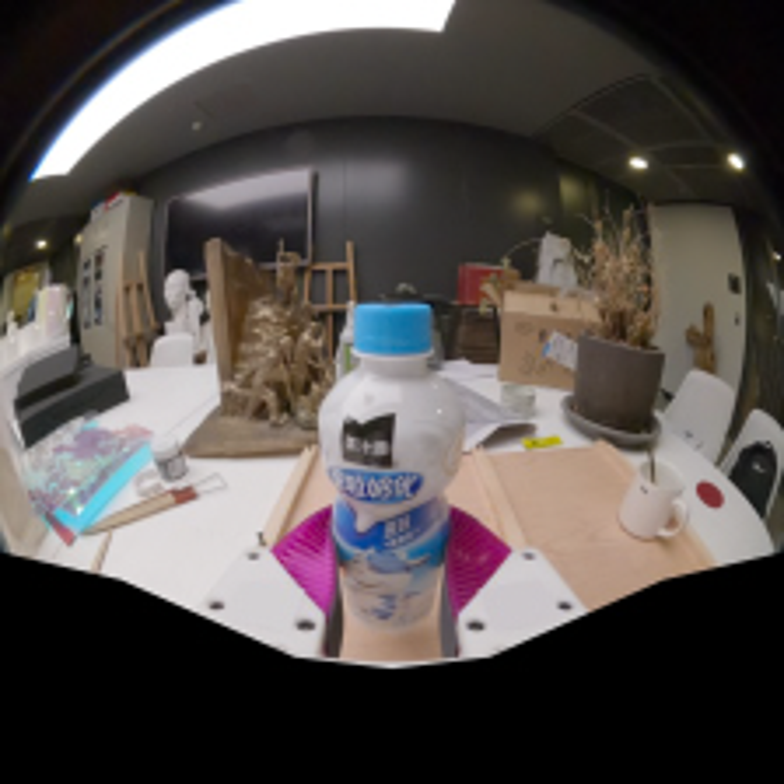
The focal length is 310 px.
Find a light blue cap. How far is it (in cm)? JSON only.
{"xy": [393, 330], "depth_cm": 9.2}
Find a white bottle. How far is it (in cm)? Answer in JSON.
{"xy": [390, 474], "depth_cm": 9.3}
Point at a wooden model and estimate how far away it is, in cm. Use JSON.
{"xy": [253, 369], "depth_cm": 54.4}
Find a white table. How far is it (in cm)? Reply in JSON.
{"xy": [211, 561], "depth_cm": 25.6}
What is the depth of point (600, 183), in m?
2.317
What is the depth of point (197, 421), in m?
0.598
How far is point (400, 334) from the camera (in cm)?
9.3
